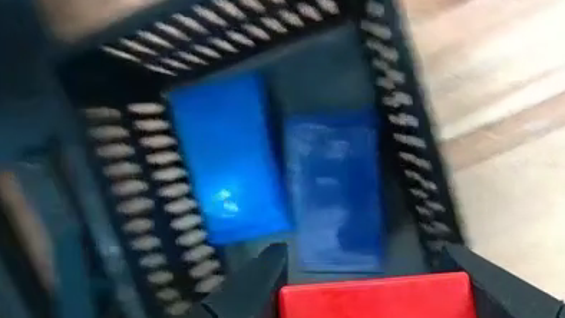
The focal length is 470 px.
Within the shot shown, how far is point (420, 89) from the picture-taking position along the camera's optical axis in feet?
0.445

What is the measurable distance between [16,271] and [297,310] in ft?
0.676

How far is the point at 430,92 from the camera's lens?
19.0cm

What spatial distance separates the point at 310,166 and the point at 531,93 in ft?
0.309

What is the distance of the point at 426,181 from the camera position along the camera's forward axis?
0.153m

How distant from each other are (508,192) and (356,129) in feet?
0.240

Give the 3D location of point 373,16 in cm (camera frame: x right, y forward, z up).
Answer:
(3.0, 15.3, 4.7)

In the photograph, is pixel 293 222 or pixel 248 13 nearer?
pixel 248 13

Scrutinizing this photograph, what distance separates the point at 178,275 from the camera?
0.196 metres

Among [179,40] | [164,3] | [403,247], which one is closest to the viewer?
[164,3]

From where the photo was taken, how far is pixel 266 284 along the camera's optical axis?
0.260 ft

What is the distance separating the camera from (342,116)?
0.178 m

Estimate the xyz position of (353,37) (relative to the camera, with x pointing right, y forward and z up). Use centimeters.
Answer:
(2.9, 19.0, 4.9)

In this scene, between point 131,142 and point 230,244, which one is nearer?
point 131,142

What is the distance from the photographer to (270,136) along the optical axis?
0.623 ft

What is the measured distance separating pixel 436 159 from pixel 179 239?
0.115m

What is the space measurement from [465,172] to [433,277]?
12.5 centimetres

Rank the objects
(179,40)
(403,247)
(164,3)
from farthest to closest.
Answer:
(403,247)
(179,40)
(164,3)

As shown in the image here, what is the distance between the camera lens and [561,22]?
17.5cm

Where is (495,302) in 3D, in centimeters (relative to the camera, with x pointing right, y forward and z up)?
(3.4, 6.9, -2.3)

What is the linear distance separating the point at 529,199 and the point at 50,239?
20.4cm

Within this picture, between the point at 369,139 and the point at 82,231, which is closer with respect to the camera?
the point at 369,139

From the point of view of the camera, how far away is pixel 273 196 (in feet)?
0.620
